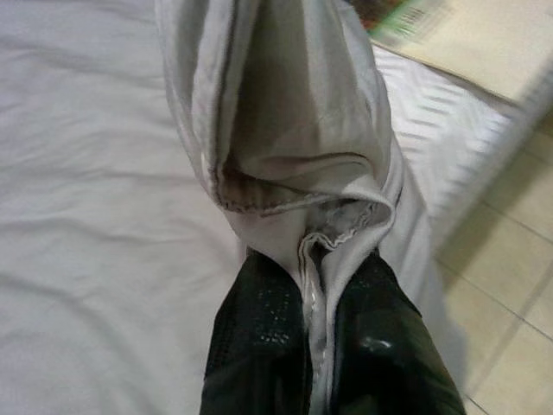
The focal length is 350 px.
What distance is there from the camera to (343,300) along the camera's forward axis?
62mm

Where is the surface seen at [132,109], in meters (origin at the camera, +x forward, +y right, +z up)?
(0.420, -0.177, 0.119)

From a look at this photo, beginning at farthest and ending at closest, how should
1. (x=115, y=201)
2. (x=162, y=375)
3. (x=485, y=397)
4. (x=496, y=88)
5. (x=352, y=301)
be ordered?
(x=485, y=397)
(x=496, y=88)
(x=115, y=201)
(x=162, y=375)
(x=352, y=301)

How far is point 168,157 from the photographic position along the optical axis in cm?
31.5

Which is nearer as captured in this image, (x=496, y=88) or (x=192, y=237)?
(x=192, y=237)

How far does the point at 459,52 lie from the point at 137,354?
45.2cm

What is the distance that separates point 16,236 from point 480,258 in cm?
86.3

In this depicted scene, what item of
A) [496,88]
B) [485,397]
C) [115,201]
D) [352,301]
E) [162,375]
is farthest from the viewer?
[485,397]

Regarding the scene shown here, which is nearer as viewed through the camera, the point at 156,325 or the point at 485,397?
the point at 156,325

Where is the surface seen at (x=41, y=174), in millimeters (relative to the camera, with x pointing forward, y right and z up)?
(398, -272, 39)

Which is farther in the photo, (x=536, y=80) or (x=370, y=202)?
(x=536, y=80)

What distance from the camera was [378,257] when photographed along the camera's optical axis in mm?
71

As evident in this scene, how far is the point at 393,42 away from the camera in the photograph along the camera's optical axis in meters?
0.432

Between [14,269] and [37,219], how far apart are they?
2.16 inches

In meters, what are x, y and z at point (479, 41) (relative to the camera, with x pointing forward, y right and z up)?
(0.413, 0.236, 0.197)

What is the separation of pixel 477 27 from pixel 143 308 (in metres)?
0.480

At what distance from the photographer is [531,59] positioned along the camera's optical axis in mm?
393

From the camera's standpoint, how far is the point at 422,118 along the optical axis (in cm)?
37.6

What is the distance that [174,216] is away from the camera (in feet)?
0.941

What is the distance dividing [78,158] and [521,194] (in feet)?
3.082

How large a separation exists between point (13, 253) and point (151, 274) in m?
0.181

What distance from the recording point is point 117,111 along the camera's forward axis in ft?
1.390

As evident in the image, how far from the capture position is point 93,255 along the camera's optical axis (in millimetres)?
288
